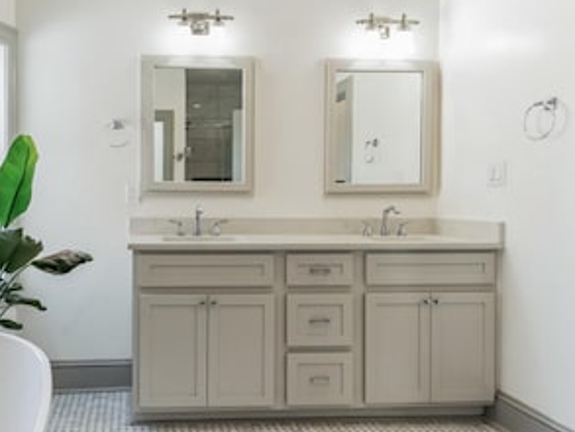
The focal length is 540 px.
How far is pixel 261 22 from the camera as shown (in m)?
3.17

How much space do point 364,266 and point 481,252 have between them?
0.57 meters

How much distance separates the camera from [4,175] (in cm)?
225

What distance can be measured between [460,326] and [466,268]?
29cm

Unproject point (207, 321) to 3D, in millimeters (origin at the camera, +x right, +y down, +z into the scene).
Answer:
(-401, 505, 2604)

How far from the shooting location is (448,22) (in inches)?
134

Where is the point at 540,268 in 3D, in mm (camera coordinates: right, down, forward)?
(1051, 224, 2714)

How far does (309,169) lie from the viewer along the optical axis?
328 centimetres

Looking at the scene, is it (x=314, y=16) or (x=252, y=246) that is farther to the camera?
(x=314, y=16)

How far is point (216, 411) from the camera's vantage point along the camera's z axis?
8.71 feet

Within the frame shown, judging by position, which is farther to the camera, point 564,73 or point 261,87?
point 261,87

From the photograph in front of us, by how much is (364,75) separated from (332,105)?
26cm

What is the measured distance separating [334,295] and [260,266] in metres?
0.40

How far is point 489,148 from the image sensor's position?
3031 mm

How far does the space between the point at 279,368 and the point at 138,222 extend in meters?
1.09

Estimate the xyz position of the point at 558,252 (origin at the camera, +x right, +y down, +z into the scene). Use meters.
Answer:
(1.07, 0.15, 2.60)

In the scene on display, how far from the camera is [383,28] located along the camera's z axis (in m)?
3.30

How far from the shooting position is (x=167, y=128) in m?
3.03

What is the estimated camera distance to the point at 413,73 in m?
3.43

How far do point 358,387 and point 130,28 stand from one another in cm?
226
